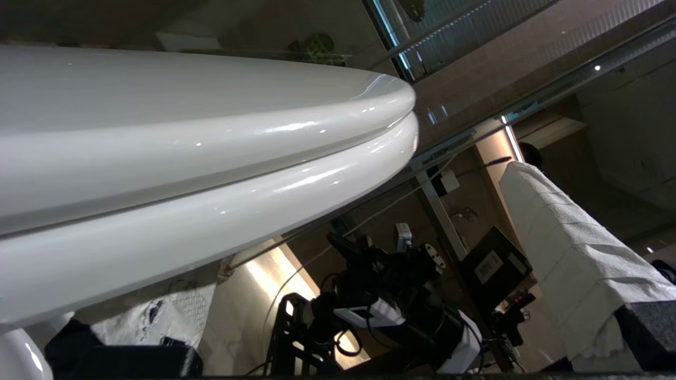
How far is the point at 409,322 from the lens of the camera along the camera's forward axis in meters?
0.57

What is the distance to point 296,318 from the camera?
67.0 cm

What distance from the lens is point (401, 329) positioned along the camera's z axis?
22.12 inches
